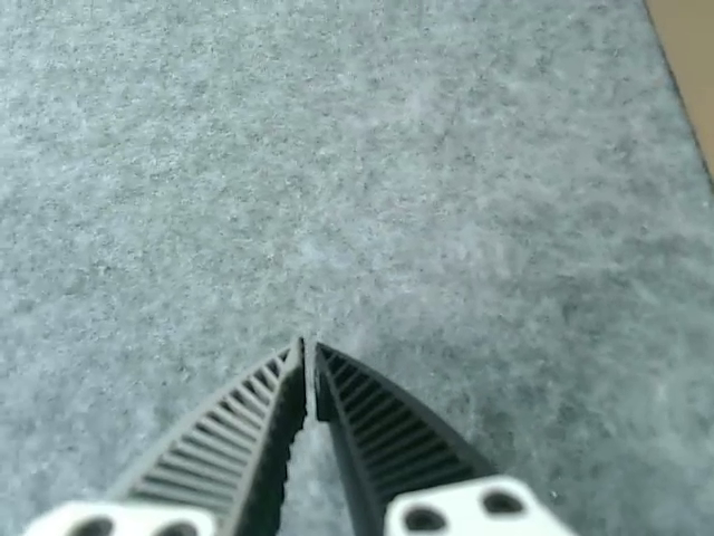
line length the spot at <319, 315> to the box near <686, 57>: 16 cm.
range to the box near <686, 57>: 18 cm.
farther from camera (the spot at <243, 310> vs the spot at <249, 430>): The spot at <243, 310>.
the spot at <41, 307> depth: 19 cm.
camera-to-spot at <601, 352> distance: 16 cm.
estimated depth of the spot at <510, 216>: 18 cm.
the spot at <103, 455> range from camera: 17 cm.
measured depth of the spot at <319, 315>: 17 cm.
